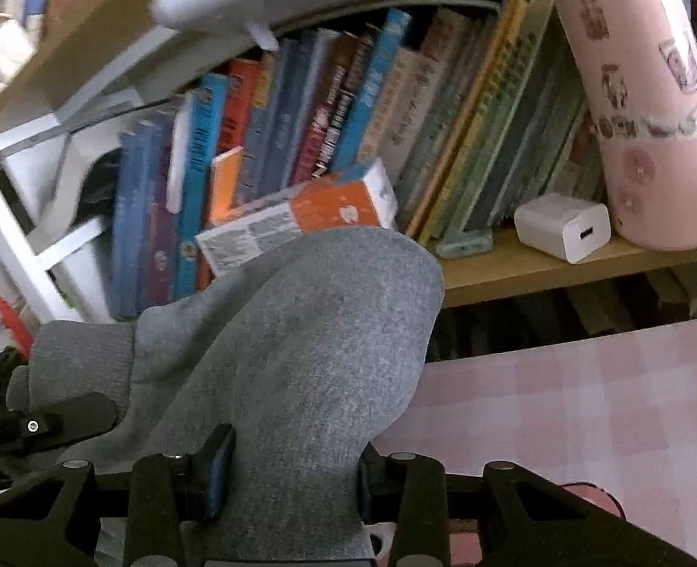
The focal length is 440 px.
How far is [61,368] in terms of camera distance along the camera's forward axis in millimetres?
186

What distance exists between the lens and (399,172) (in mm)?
325

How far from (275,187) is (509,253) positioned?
0.19 metres

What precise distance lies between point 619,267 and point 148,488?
0.890ft

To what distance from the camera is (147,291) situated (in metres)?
0.45

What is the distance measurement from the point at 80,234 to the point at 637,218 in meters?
0.52

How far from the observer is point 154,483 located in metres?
0.07

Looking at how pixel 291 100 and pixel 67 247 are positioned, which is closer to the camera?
pixel 291 100

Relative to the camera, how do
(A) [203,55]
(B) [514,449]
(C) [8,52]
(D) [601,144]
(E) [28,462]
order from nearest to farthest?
(E) [28,462], (B) [514,449], (D) [601,144], (C) [8,52], (A) [203,55]

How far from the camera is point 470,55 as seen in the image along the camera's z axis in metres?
0.28

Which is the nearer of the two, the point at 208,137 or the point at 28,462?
the point at 28,462

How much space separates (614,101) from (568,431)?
17.3 cm

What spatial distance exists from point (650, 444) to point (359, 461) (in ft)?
0.51

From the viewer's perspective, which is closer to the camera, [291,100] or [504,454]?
[504,454]

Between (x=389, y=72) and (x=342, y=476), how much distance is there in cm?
27.2

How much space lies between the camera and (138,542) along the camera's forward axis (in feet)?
0.18

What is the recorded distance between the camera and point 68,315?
409 millimetres

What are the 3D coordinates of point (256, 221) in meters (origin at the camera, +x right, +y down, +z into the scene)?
(-0.064, -0.044, 0.314)

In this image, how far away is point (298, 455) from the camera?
0.10m

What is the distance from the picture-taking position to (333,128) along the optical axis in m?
0.32

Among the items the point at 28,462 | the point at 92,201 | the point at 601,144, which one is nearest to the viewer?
the point at 28,462

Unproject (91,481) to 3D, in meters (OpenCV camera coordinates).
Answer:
(-0.050, 0.039, 0.072)

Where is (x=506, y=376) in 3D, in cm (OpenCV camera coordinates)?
(9.3, 5.1, 24.8)
